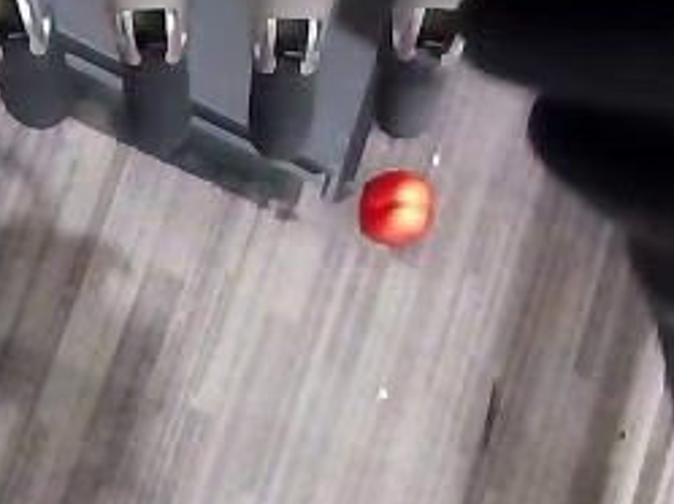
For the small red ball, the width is 0.06m.
